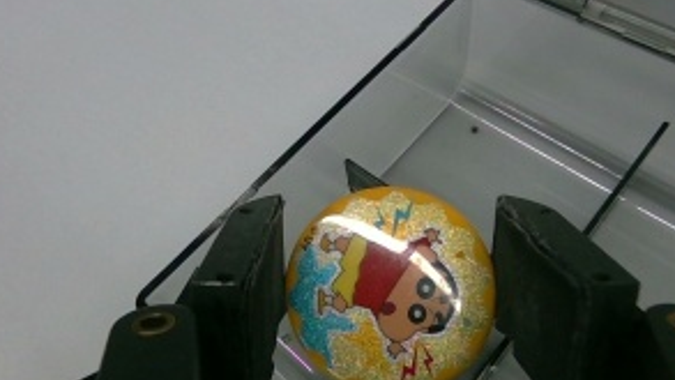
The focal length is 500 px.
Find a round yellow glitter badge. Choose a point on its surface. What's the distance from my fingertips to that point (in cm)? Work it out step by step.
Where the fingertips would meet: at (384, 231), depth ≈ 11.2 cm
Round yellow glitter badge: at (390, 277), depth ≈ 9.0 cm
Ahead = object depth - fingertip depth = 9.0 - 11.2 = -2.2 cm
Right of the fingertips ≈ -0.1 cm
Down from the fingertips ≈ 0.7 cm
Total distance = √(ahead² + right² + down²) = √((-2.2)² + (-0.1)² + 0.7²) = 2.3 cm
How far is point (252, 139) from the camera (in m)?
0.178
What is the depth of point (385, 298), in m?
0.090
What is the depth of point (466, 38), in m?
0.152
